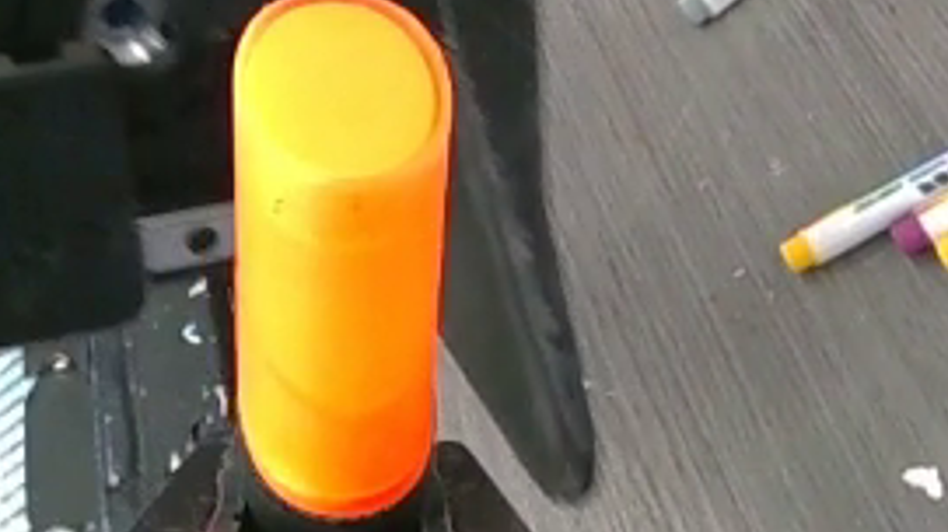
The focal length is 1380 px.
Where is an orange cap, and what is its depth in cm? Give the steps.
Position in the image: (341, 75)
Edges: (239, 253), (442, 253)
Span in the image = 442 - 239 = 203 px
Real span: about 1.5 cm
Distance from the camera = focal length * real span / span in the image = 1380 * 1.5 / 203 = 10.2 cm
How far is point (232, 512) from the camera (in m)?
0.118
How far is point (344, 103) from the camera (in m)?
0.095
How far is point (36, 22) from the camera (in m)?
0.229
